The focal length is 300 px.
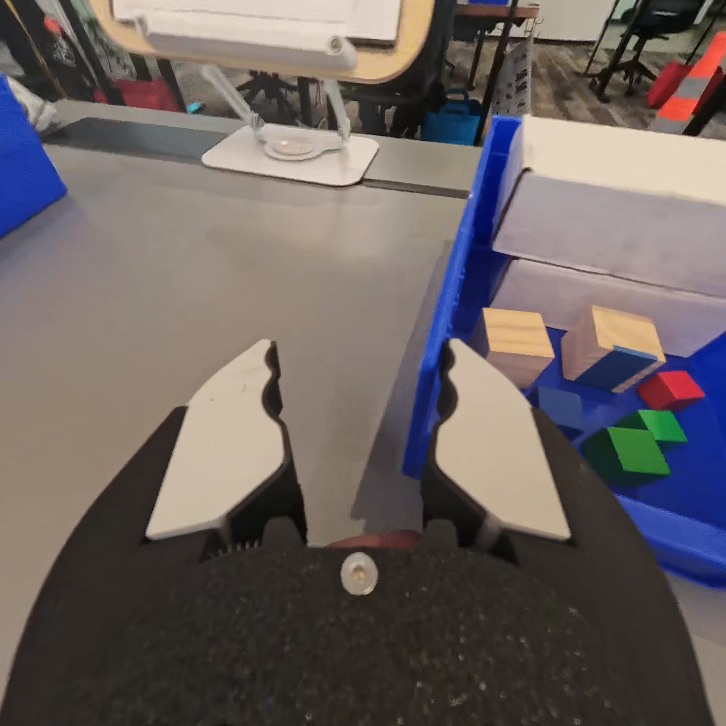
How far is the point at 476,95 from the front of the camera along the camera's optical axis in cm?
297.8

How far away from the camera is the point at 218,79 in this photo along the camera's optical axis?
370 millimetres

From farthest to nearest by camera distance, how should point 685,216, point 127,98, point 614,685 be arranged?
point 127,98, point 685,216, point 614,685

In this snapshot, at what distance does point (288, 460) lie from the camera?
7.3 centimetres

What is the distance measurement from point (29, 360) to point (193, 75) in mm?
4408

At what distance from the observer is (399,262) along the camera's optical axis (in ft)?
0.995

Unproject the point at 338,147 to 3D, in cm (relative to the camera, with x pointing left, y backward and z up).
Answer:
(3.5, -44.9, 31.8)

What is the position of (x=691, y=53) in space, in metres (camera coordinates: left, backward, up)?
(-3.552, -3.299, 3.352)

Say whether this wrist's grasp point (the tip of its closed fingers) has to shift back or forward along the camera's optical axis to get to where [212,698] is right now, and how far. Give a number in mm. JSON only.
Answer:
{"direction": "back", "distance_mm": 106}

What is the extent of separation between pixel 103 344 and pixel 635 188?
1.190ft

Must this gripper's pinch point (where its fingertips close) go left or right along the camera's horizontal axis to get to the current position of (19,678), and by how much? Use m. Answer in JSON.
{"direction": "left", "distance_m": 0.047}

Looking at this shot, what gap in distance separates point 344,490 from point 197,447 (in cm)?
11.7

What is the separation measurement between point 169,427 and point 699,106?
185.18 inches

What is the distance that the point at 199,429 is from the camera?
80mm

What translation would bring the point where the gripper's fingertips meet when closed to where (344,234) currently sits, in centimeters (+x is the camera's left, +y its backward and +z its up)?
(2.0, -18.6, 12.9)

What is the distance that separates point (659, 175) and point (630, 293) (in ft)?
0.227

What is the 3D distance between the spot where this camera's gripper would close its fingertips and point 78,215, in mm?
395

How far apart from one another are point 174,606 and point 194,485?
2.5 cm

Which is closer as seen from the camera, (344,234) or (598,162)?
(598,162)

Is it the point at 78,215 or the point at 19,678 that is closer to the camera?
the point at 19,678

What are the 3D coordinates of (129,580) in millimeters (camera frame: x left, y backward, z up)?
(39, -52, -37)

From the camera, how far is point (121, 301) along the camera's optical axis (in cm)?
25.8

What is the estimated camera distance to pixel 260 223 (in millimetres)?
336

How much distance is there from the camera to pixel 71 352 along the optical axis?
0.226m

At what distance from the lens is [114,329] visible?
0.240m

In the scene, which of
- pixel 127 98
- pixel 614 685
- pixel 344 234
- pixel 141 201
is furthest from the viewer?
pixel 127 98

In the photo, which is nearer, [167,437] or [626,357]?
[167,437]
